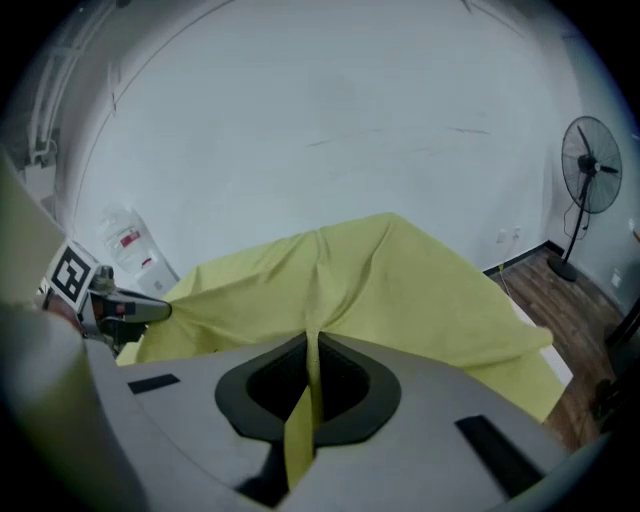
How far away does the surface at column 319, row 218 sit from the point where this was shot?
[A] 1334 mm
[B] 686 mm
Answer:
[B]
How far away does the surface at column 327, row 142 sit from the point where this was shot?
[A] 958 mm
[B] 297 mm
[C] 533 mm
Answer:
[C]
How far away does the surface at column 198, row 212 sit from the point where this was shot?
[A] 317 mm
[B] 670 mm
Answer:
[B]
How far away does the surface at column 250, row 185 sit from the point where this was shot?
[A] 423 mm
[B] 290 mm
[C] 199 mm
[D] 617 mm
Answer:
[D]
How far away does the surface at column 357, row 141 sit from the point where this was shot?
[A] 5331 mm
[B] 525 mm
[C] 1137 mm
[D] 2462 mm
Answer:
[B]
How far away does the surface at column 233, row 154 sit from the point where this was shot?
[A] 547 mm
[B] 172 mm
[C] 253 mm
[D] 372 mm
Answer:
[A]
